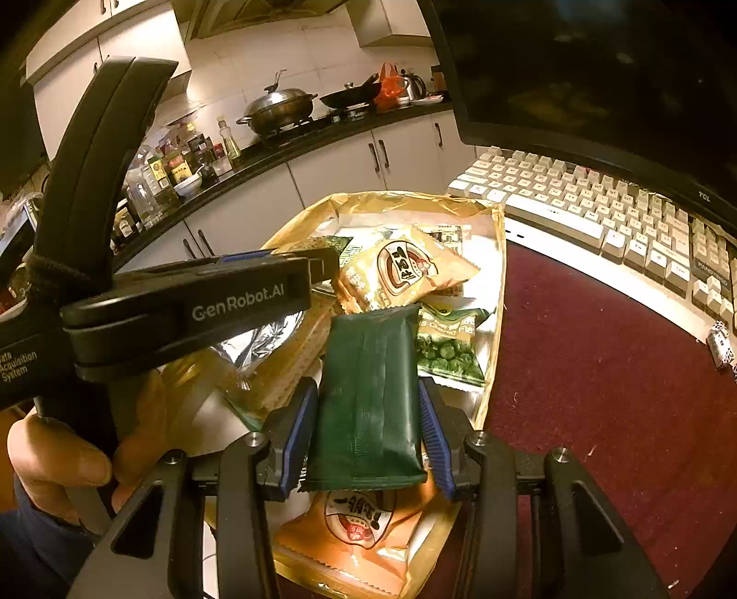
1. Find the pea snack and give the pixel.
(449, 350)
2. What's the spatial distance between the dark green packet at (371, 396) and pixel (228, 214)? Use meters. No need to be exact.
Approx. 0.87 meters
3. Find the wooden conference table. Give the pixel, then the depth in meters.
Not in the image
4. What's the camera's distance to pixel (515, 243)? Use meters. No need to be exact.
Approx. 0.24 meters
